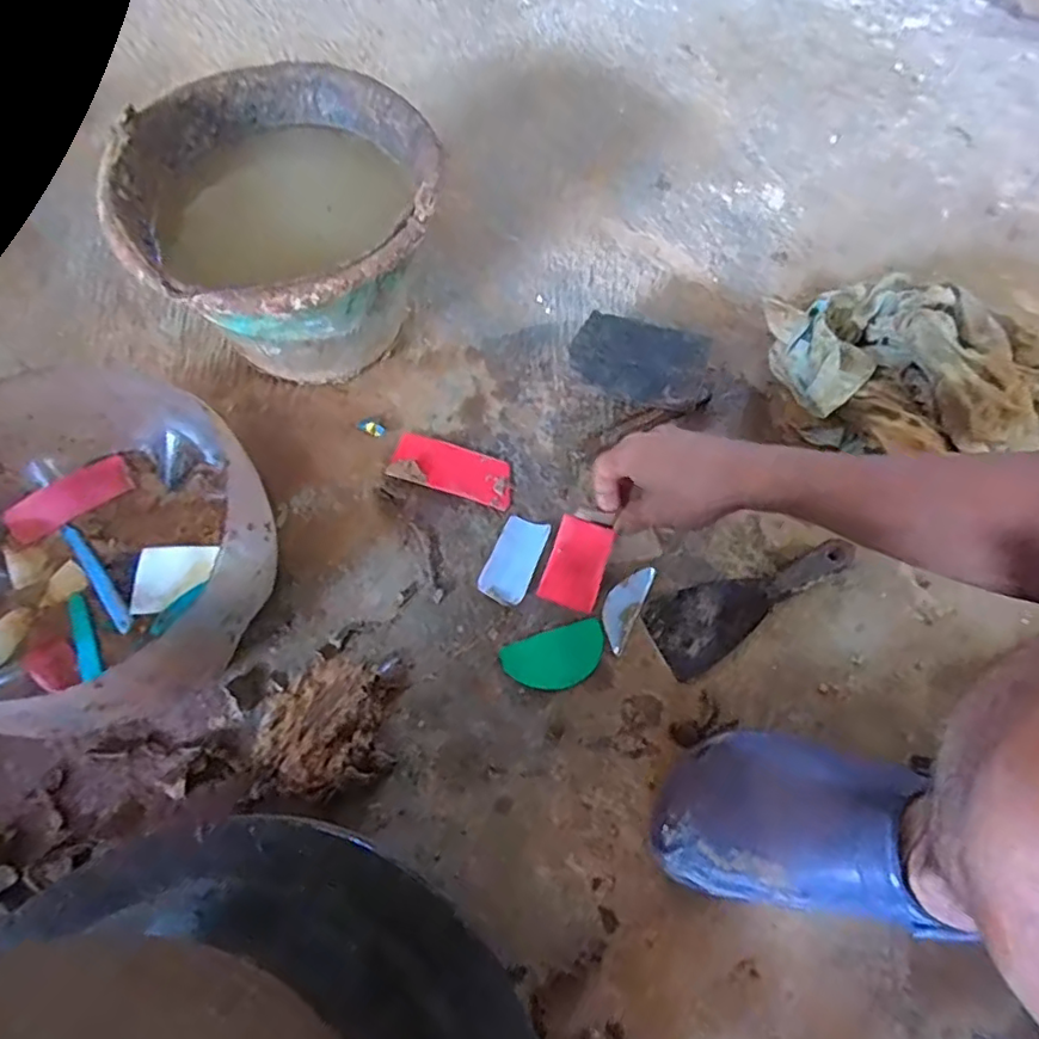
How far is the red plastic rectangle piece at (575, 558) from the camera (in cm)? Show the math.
Edges: (591, 521), (562, 607)
Actual span ≈ 7.4 cm
Apparent span = √((591 - 562)² + (607 - 521)²) = 91 px
Focal length ≈ 680 px
Depth = focal length · actual span / apparent span = 680 · 7.4 / 91 = 55.3 cm
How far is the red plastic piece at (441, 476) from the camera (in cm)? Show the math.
Edges: (393, 452), (512, 490)
Actual span ≈ 11.1 cm
Apparent span = √((512 - 393)² + (490 - 452)²) = 125 px
Depth = focal length · actual span / apparent span = 680 · 11.1 / 125 = 60.4 cm
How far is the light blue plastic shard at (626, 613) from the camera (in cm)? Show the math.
Edges: (651, 566), (611, 652)
Actual span ≈ 7.8 cm
Apparent span = √((651 - 611)² + (652 - 566)²) = 95 px
Depth = focal length · actual span / apparent span = 680 · 7.8 / 95 = 55.8 cm
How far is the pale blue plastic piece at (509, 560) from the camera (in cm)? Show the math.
Edges: (529, 520), (495, 601)
Actual span ≈ 7.3 cm
Apparent span = √((529 - 495)² + (601 - 520)²) = 88 px
Depth = focal length · actual span / apparent span = 680 · 7.3 / 88 = 56.4 cm
